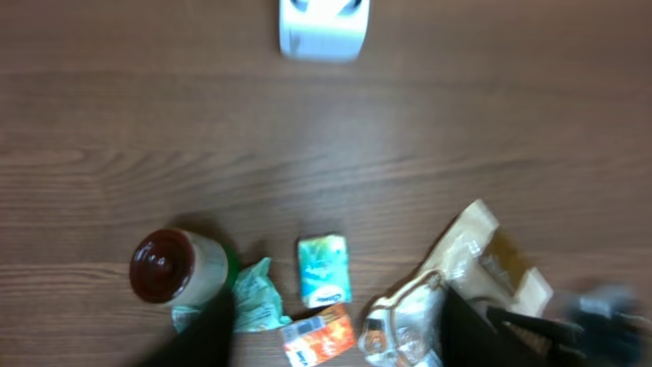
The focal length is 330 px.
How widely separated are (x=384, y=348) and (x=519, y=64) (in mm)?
381

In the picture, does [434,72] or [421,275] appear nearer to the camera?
[421,275]

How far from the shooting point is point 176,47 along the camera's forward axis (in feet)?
1.219

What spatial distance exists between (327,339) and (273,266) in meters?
0.098

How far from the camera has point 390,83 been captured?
1.303 feet

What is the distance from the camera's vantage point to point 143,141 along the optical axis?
366mm

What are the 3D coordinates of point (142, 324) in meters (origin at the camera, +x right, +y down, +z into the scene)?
(-0.204, 0.154, 0.361)

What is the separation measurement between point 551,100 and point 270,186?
0.371 metres

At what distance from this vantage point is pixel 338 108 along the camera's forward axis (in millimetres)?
390

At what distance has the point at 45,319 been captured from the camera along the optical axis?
1.151 feet

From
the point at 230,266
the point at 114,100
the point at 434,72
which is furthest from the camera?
the point at 434,72

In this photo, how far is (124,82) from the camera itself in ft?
1.197

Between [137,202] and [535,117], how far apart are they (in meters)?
0.488

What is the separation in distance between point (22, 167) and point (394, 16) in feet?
1.481

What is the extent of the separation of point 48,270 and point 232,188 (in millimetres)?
214

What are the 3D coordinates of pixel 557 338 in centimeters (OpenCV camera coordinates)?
(19.3, 12.9, 27.5)

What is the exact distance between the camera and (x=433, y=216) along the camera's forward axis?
0.399 meters

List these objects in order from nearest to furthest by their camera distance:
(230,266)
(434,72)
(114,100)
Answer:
(230,266)
(114,100)
(434,72)

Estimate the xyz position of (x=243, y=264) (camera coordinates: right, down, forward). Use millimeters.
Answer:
(-94, 90, 374)

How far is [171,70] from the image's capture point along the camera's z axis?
37.0cm

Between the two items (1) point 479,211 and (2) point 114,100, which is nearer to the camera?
(2) point 114,100

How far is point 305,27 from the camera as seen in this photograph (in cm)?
33.0

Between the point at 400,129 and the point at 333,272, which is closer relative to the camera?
the point at 333,272
